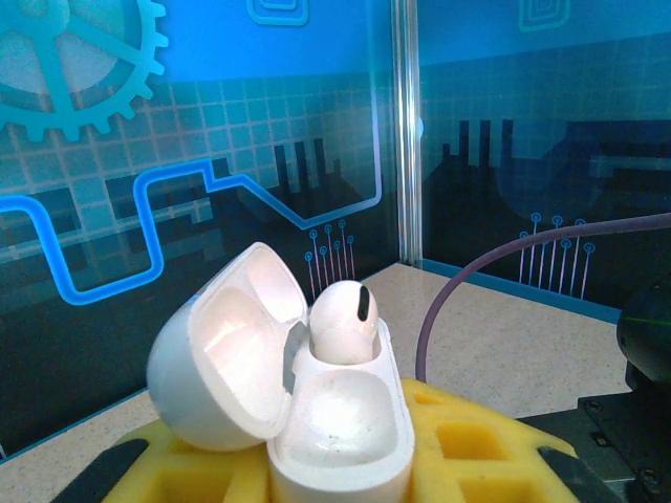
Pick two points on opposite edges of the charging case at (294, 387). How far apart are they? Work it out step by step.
Physical size ≈ 3.7 cm
Edges: (178, 310), (410, 465)
Apparent size = √((410 - 178)² + (465 - 310)²) = 279 px
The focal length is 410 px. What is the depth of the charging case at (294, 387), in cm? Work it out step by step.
Depth = focal length · physical size / apparent size = 410 · 3.7 / 279 = 5.4 cm
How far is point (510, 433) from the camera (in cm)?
6.2
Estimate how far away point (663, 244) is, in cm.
60.2
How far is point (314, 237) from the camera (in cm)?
77.3
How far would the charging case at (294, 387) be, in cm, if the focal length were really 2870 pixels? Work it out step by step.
Depth = focal length · physical size / apparent size = 2870 · 3.7 / 279 = 38.1 cm
